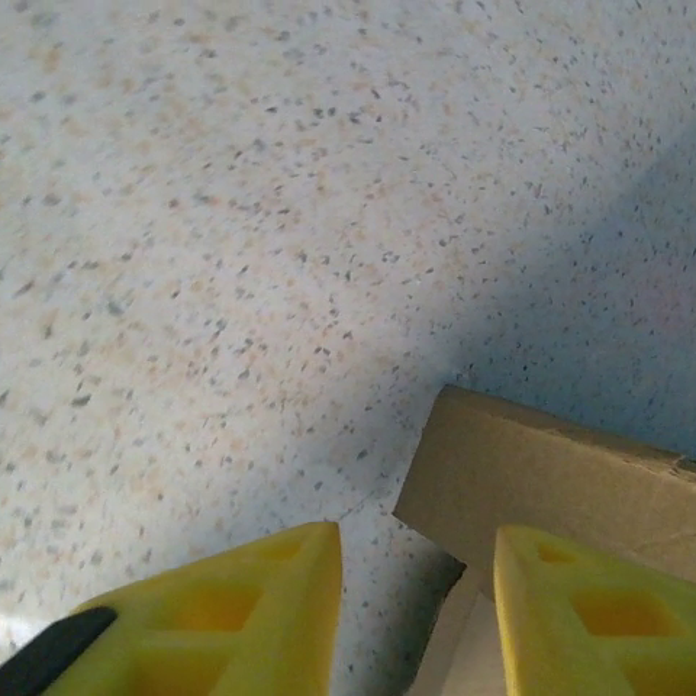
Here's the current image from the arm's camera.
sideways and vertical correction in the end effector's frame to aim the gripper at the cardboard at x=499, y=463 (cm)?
Move the gripper 2.5 cm right and 3.9 cm down.

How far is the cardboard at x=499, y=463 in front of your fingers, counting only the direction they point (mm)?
73 mm in the pointing direction.

